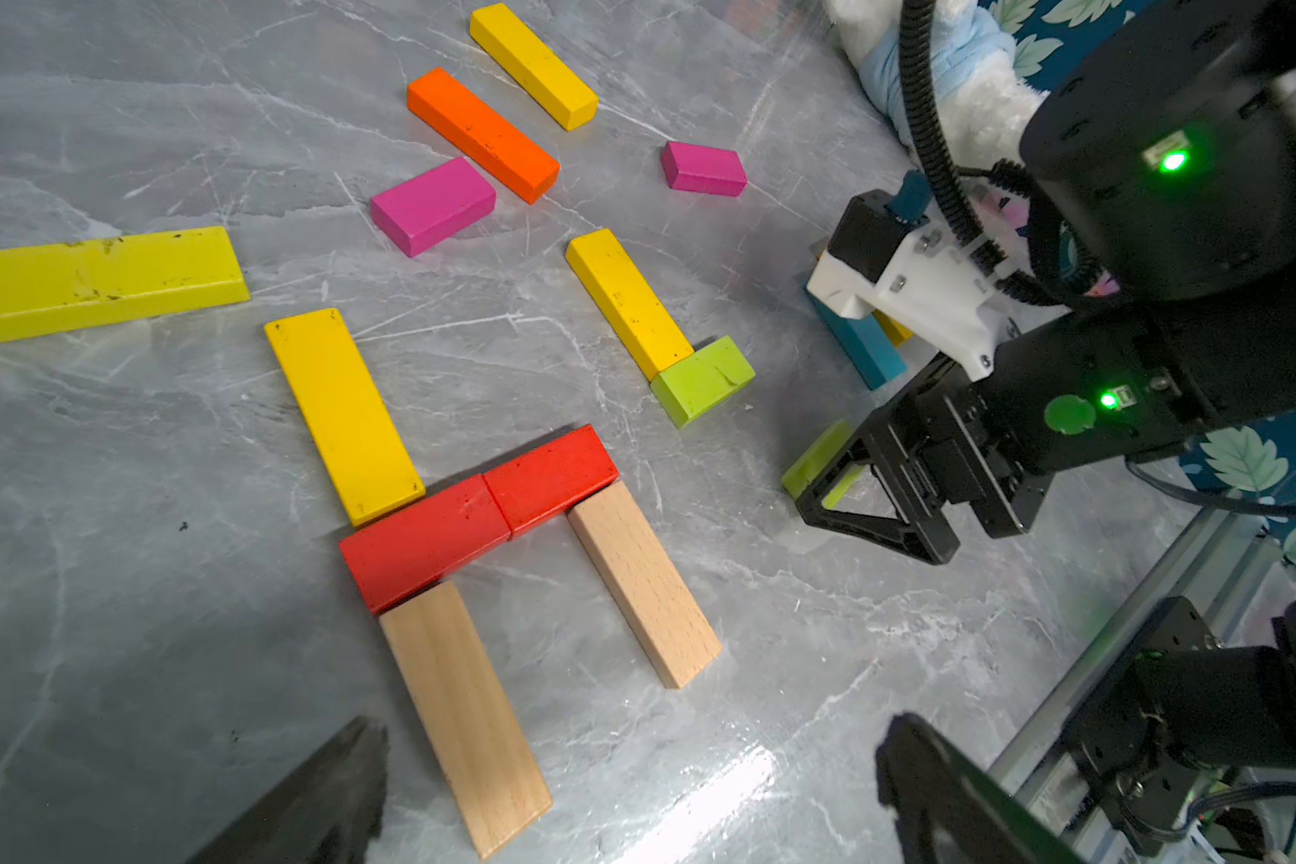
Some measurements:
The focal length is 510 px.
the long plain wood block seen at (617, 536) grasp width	0.03 m.
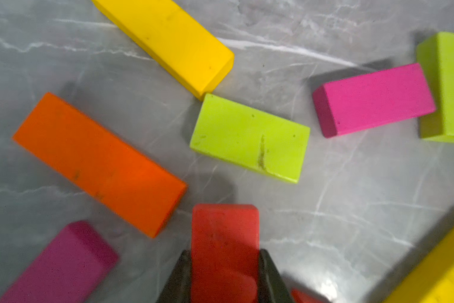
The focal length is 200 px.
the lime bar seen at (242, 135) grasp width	0.03 m.
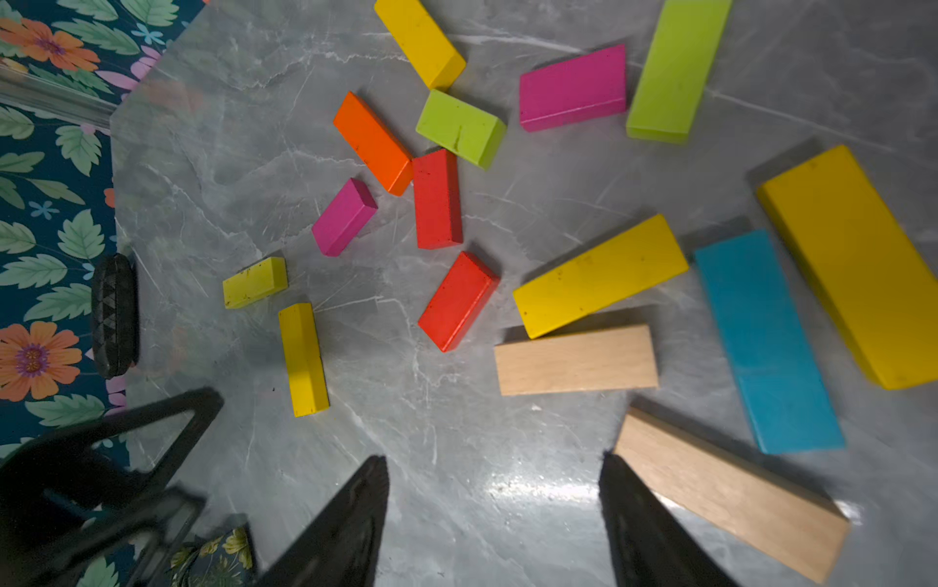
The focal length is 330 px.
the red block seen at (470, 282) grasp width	0.03 m.
